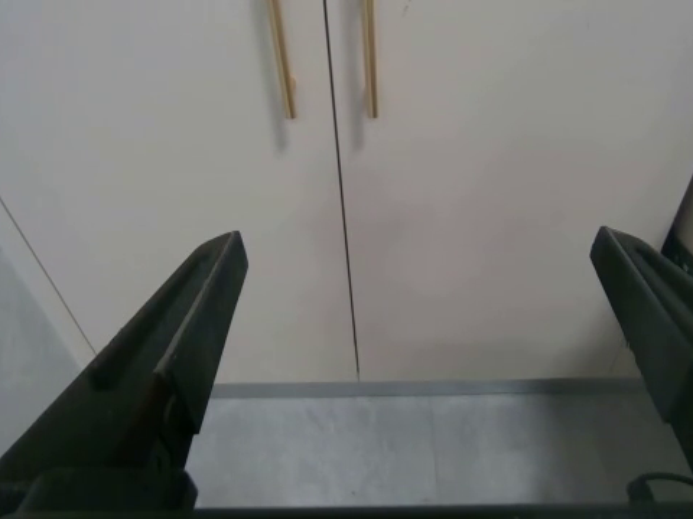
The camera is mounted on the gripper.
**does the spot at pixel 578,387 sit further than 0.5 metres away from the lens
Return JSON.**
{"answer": true}

